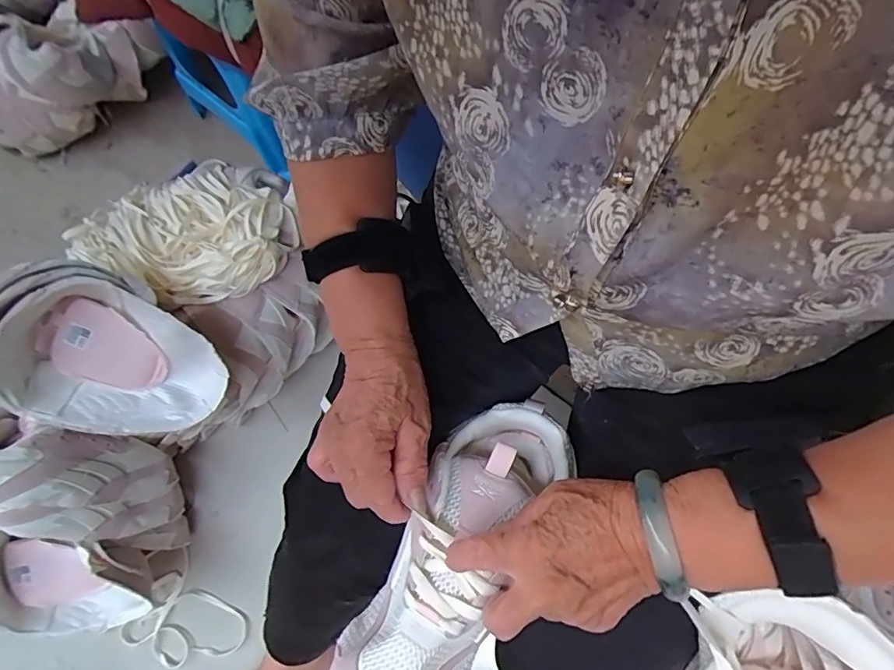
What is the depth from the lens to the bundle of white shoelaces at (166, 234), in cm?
66.7
